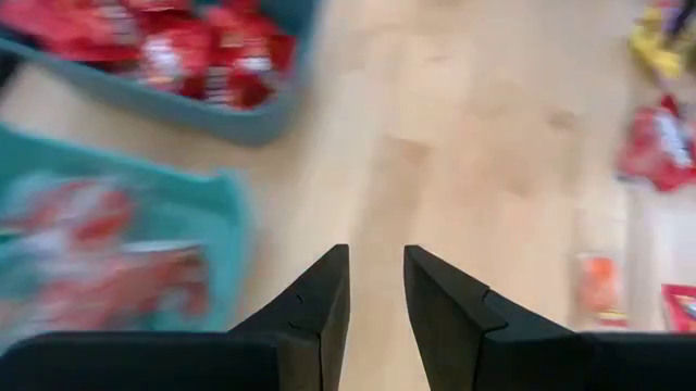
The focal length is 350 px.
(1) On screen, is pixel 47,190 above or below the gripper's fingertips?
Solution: Above.
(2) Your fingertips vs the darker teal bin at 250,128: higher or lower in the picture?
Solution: Lower.
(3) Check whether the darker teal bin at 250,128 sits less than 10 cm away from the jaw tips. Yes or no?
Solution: No.
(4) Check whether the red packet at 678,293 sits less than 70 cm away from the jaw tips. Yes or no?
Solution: Yes.
